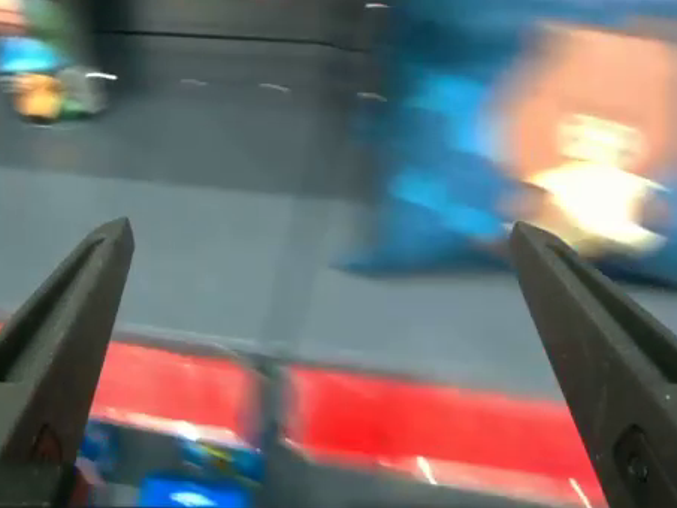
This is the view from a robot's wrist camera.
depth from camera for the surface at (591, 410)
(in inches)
3.8
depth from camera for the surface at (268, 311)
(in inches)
9.8
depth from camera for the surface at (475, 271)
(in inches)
11.1
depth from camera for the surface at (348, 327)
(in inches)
9.6
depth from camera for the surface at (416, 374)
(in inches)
9.0
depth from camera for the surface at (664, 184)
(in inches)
9.4
